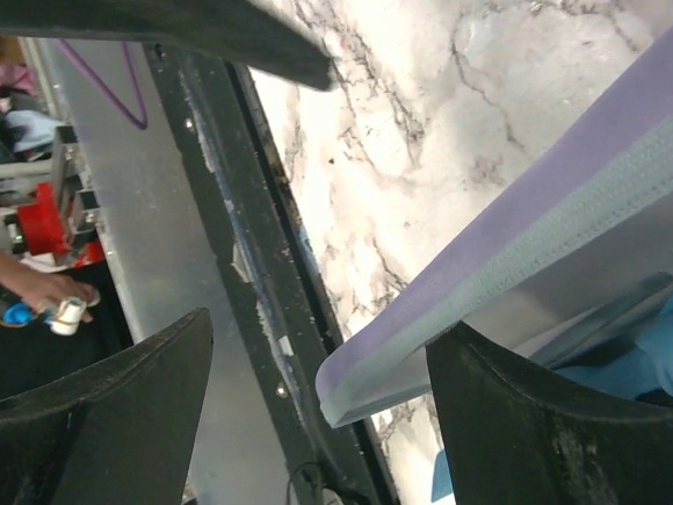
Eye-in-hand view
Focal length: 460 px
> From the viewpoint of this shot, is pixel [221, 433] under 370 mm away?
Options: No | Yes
No
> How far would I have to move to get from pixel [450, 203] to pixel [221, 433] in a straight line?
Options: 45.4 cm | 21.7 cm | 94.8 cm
45.4 cm
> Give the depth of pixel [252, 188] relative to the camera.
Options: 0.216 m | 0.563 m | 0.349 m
0.349 m
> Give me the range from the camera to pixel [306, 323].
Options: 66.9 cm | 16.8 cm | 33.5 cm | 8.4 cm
33.5 cm
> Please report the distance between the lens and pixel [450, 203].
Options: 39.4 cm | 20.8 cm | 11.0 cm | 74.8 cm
20.8 cm
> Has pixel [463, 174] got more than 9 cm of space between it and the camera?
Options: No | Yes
Yes
